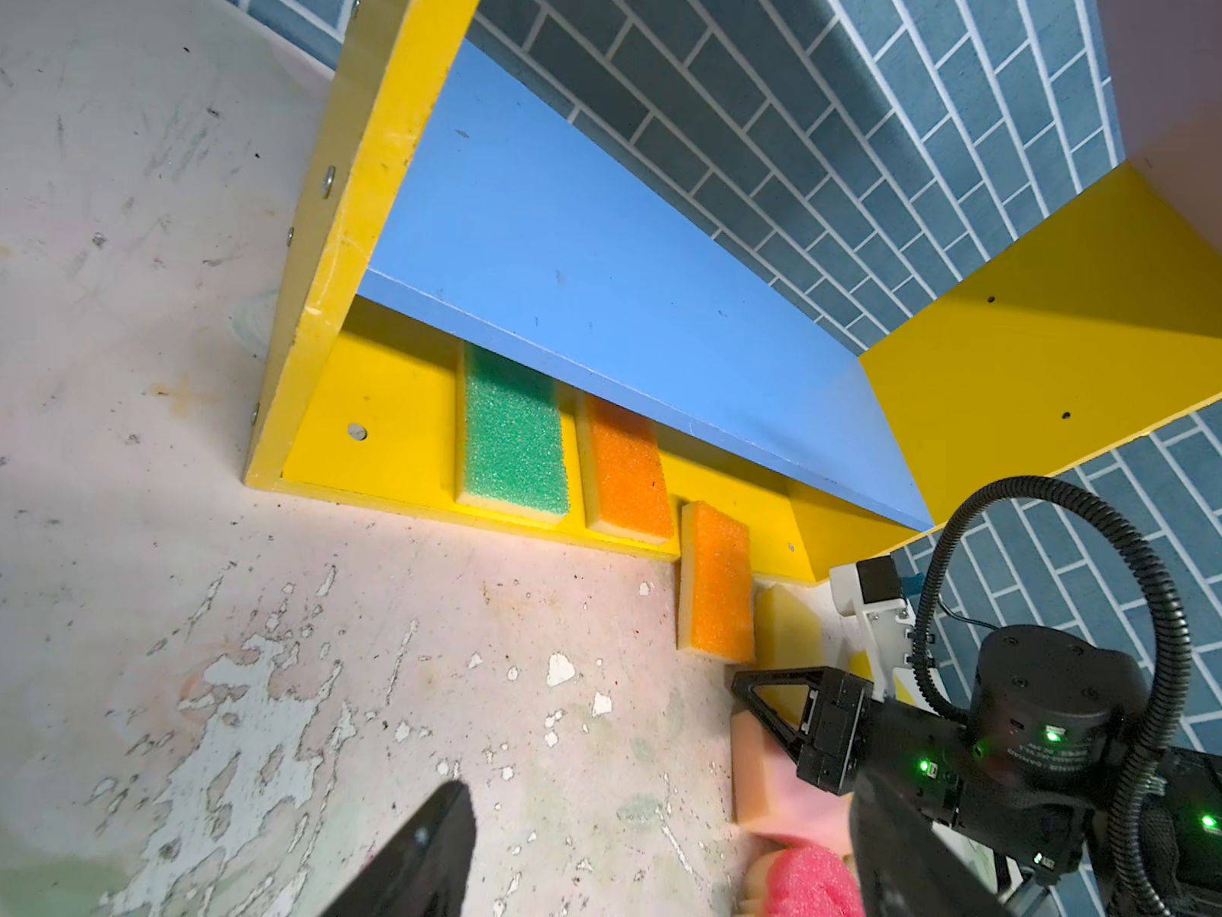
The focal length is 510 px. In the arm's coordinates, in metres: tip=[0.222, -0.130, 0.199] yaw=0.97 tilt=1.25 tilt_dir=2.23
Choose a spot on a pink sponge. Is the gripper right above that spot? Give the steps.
Pink sponge: pixel (801, 883)
Where the gripper would land: (326, 875)
Gap right in the picture ≈ 0.265 m
Gap up in the picture ≈ 0.004 m
Picture right, in the arm's axes = (cos(yaw), sin(yaw)) = (cos(0.97), sin(0.97)) = (0.565, 0.825)
Picture up, in the arm's axes = (-sin(yaw), cos(yaw)) = (-0.825, 0.565)
Move = gap right · picture right + gap up · picture up = 0.265 · (0.565, 0.825) + 0.004 · (-0.825, 0.565) = (0.146, 0.221) m
Target = tip + move = (0.222, -0.130) + (0.146, 0.221) = (0.368, 0.091) m
Length of the move = √(0.146² + 0.221²) = 0.265 m
Lined up (within 0.02 m)? 0.265 ≥ 0.02, so no
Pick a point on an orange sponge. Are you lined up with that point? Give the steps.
Orange sponge: pixel (714, 609)
Where the gripper would land: (326, 875)
Gap right in the picture ≈ 0.203 m
Gap up in the picture ≈ 0.162 m
Picture right, in the arm's axes = (cos(yaw), sin(yaw)) = (cos(0.97), sin(0.97)) = (0.565, 0.825)
Picture up, in the arm's axes = (-sin(yaw), cos(yaw)) = (-0.825, 0.565)
Move = gap right · picture right + gap up · picture up = 0.203 · (0.565, 0.825) + 0.162 · (-0.825, 0.565) = (-0.019, 0.259) m
Target = tip + move = (0.222, -0.130) + (-0.019, 0.259) = (0.203, 0.129) m
Length of the move = √((-0.019)² + 0.259²) = 0.260 m
Lined up (within 0.02 m)? 0.260 ≥ 0.02, so no
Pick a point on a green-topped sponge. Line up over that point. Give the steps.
Green-topped sponge: pixel (511, 447)
Where the gripper would land: (326, 875)
Gap right in the picture ≈ 0.022 m
Gap up in the picture ≈ 0.208 m
Picture right, in the arm's axes = (cos(yaw), sin(yaw)) = (cos(0.97), sin(0.97)) = (0.565, 0.825)
Picture up, in the arm's axes = (-sin(yaw), cos(yaw)) = (-0.825, 0.565)
Move = gap right · picture right + gap up · picture up = 0.022 · (0.565, 0.825) + 0.208 · (-0.825, 0.565) = (-0.159, 0.136) m
Target = tip + move = (0.222, -0.130) + (-0.159, 0.136) = (0.063, 0.006) m
Length of the move = √((-0.159)² + 0.136²) = 0.209 m
Lined up already (within 0.02 m)? 0.209 ≥ 0.02, so no
